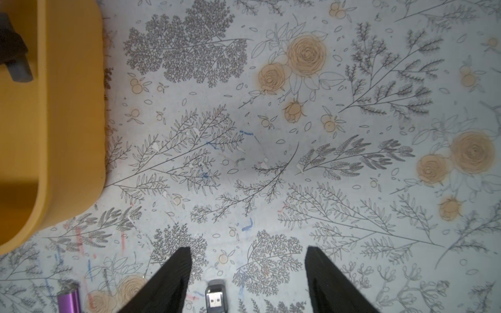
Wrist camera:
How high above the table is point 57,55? around 5.8 cm
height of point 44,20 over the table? around 6.7 cm
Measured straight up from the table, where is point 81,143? around 3.7 cm
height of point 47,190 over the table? around 6.5 cm
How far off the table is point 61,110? around 5.5 cm
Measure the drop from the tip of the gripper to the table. around 8.2 cm
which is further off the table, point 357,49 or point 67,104 point 67,104
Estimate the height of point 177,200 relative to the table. around 0.0 cm
